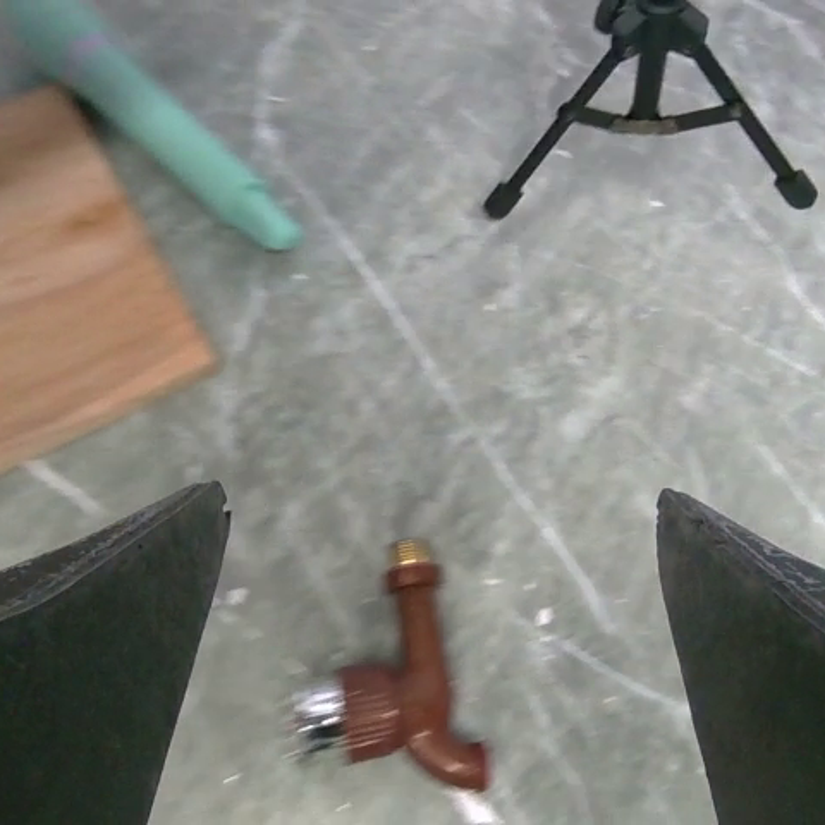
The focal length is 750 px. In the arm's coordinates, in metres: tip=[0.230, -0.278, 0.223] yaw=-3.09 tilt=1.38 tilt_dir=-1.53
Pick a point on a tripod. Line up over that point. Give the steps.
Tripod: pixel (666, 33)
Going straight down, the gripper lands at: (414, 665)
Error right in the image ≈ 0.099 m
Error up in the image ≈ 0.260 m
Image right, in the arm's axes = (cos(yaw), sin(yaw)) = (cos(-3.09), sin(-3.09)) = (-0.999, -0.052)
Image up, in the arm's axes = (-sin(yaw), cos(yaw)) = (0.052, -0.999)
Move = error right × image right + error up × image up = 0.099 × (-0.999, -0.052) + 0.260 × (0.052, -0.999) = (-0.085, -0.265) m
New position = tip + move = (0.230, -0.278) + (-0.085, -0.265) = (0.145, -0.543) m
Distance to move = √((-0.085)² + (-0.265)²) = 0.278 m
Lined up before the move (within 0.02 m)? 0.278 ≥ 0.02, so no
